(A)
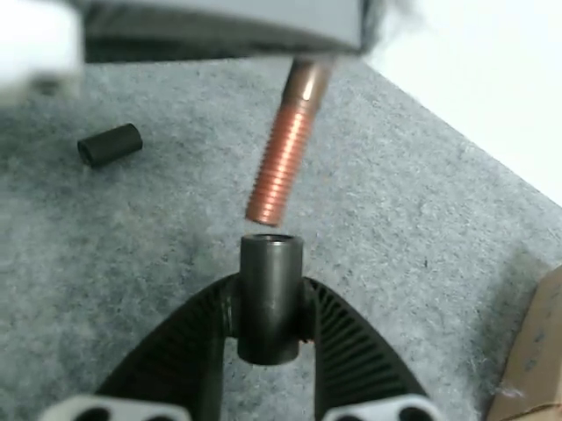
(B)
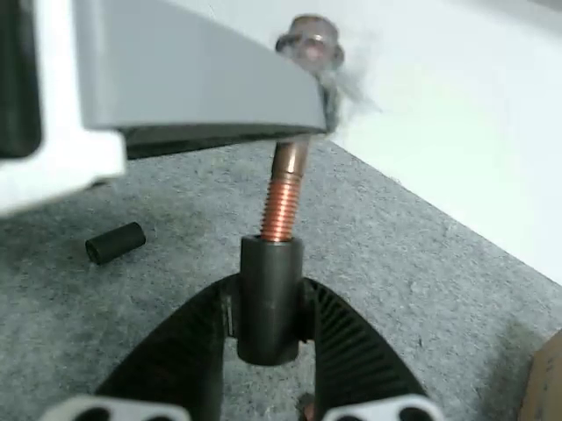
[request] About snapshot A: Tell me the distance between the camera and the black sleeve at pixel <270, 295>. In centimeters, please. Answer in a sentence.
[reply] Judging by eye, the black sleeve at pixel <270, 295> is 11.2 centimetres from the camera.
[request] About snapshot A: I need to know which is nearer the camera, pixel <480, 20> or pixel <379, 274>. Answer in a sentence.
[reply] Checking pixel <480, 20> against pixel <379, 274>, the one with less depth is pixel <379, 274>.
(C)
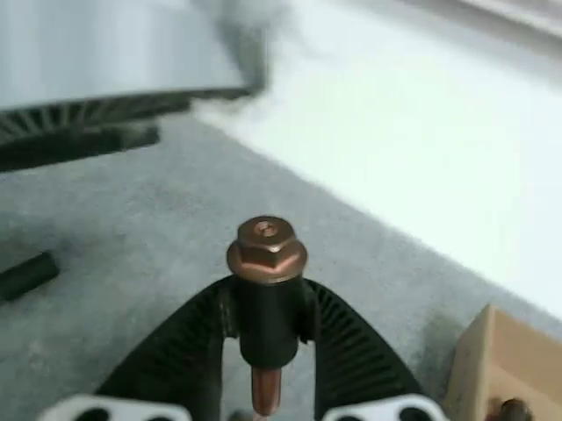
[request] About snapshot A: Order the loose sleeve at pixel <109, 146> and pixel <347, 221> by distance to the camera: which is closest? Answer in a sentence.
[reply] In the comparison between the loose sleeve at pixel <109, 146> and pixel <347, 221>, the closer to the camera is the loose sleeve at pixel <109, 146>.
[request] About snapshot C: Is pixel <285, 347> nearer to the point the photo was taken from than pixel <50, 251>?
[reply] Yes
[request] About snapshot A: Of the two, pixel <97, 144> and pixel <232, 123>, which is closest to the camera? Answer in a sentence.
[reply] Between pixel <97, 144> and pixel <232, 123>, the one more in the foreground is pixel <97, 144>.
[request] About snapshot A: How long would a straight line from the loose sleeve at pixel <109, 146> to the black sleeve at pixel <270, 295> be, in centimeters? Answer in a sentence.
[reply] The vector from the loose sleeve at pixel <109, 146> to the black sleeve at pixel <270, 295> has a length of 16.9 centimetres.
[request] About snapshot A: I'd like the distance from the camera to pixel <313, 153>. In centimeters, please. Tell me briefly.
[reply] The distance between the lens and pixel <313, 153> is 31.7 centimetres.
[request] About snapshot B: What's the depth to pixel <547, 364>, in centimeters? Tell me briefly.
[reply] The distance from the camera to pixel <547, 364> is 26.9 centimetres.
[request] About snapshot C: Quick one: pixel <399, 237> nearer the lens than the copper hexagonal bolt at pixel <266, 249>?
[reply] No
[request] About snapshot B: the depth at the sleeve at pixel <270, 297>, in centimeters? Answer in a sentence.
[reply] From the lens, the sleeve at pixel <270, 297> is about 11.1 centimetres away.
